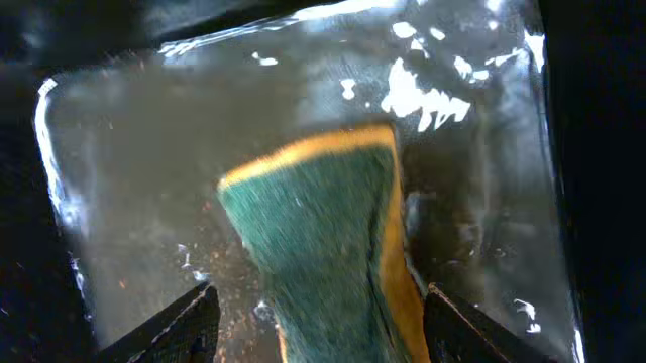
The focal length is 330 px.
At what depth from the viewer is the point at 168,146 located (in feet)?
0.393

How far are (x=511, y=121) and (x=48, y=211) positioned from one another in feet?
0.548

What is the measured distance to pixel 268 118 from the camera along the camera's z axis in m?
0.113

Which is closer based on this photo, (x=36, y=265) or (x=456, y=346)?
(x=456, y=346)

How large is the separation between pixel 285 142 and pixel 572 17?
8.7cm

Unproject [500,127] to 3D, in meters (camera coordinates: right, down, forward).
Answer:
(0.057, -0.017, 0.102)

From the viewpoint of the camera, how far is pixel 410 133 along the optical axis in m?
0.106

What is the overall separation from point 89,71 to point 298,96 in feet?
0.262

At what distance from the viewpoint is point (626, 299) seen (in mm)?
85

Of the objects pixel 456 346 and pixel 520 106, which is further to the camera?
pixel 520 106

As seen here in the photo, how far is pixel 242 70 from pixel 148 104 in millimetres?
38

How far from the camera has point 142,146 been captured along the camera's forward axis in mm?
121

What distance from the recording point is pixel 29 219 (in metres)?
0.116

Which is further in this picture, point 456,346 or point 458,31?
point 458,31

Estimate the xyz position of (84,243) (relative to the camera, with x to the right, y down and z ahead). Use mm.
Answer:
(-93, 25, 127)

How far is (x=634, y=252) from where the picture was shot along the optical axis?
80 millimetres

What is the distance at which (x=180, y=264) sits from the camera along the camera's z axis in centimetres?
12.3

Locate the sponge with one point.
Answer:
(323, 242)
